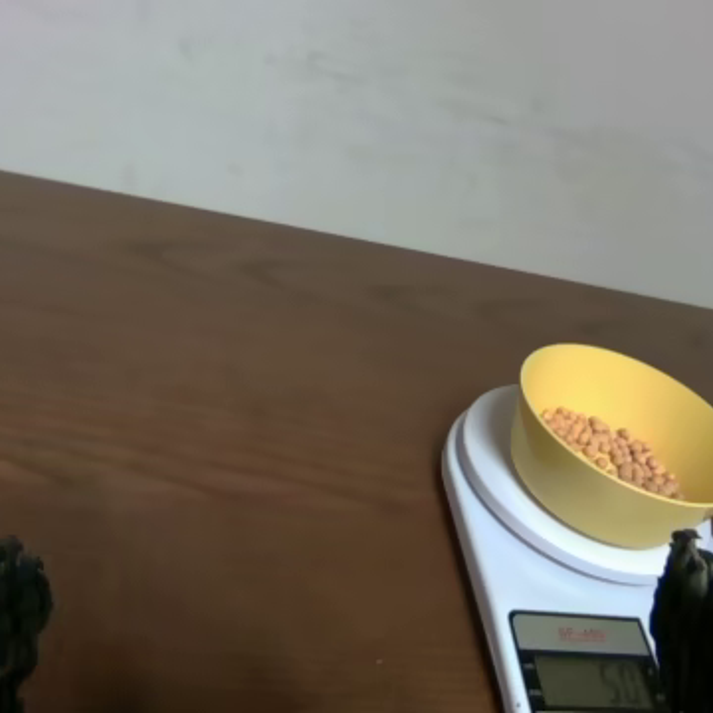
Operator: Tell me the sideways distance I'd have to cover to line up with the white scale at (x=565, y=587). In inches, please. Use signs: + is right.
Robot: 4
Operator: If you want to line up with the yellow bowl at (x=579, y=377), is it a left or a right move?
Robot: right
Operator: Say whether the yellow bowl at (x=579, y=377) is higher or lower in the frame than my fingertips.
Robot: higher
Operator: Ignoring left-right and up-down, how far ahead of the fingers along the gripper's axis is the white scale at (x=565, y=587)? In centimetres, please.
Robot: 15
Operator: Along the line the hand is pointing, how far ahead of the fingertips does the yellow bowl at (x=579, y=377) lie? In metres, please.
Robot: 0.26
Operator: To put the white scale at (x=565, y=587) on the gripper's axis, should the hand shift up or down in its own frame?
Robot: down
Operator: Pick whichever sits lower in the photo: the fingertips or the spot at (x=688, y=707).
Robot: the spot at (x=688, y=707)
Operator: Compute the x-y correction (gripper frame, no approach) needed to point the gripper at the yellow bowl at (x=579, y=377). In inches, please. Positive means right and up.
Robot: 5, -4
